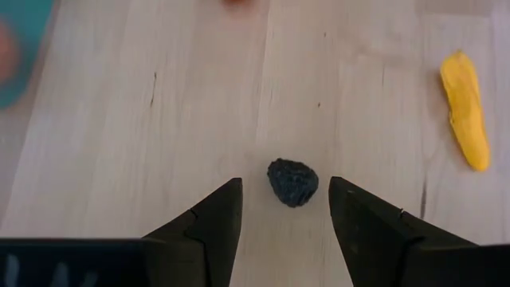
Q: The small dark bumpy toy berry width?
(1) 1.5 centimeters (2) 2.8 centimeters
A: 2
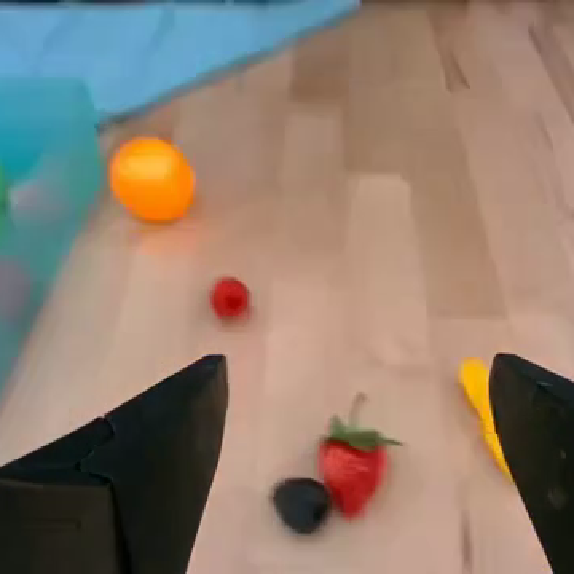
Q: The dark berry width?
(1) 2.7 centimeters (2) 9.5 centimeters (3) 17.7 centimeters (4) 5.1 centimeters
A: 1
